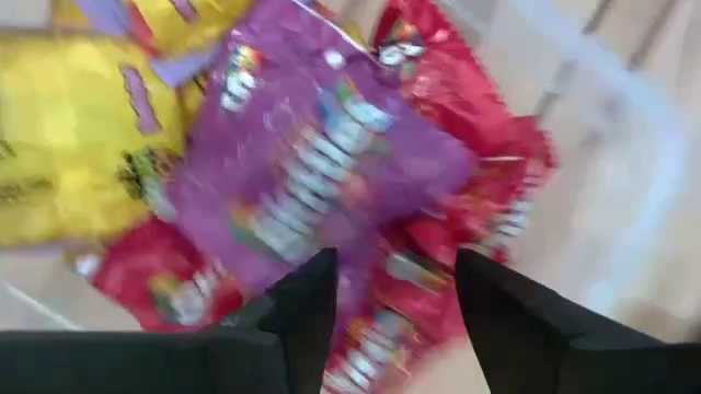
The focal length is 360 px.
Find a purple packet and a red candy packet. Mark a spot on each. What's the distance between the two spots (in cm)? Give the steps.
Purple packet: pixel (318, 162), depth ≈ 12.6 cm
Red candy packet: pixel (147, 261), depth ≈ 13.8 cm
Gap across the image ≈ 7.8 cm
Depth gap = 13.8 − 12.6 = 1.2 cm
Distance = √(gap across the image² + depth gap²) = √(7.8² + 1.2²) = 7.9 cm
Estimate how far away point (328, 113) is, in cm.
12.5
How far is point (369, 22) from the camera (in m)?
0.203
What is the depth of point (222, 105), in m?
0.134
